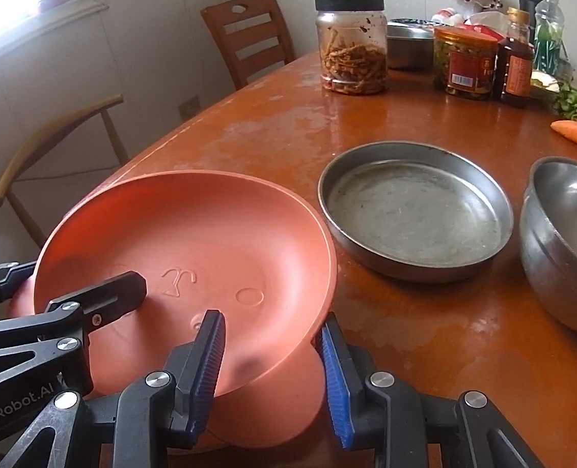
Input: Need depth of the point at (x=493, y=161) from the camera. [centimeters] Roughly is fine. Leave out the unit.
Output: 25
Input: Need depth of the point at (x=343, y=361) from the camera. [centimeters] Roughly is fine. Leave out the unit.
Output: 9
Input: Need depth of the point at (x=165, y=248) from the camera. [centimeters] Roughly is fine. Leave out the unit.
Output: 17
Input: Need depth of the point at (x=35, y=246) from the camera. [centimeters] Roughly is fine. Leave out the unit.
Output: 74
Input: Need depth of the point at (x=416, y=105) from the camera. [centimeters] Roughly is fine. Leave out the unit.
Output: 35
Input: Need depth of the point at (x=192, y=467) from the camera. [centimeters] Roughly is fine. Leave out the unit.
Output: 11
